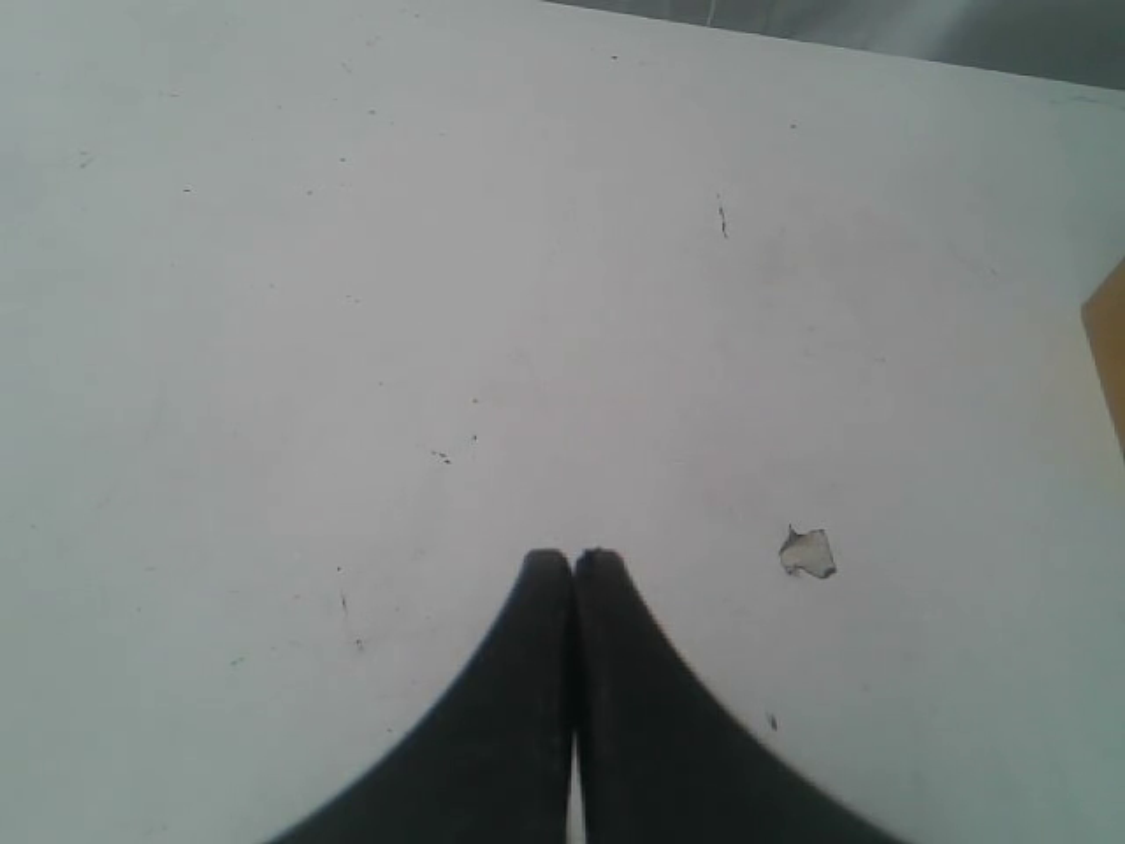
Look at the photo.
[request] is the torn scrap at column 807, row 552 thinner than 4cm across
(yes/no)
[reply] yes
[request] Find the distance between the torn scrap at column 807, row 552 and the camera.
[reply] about 30.6cm
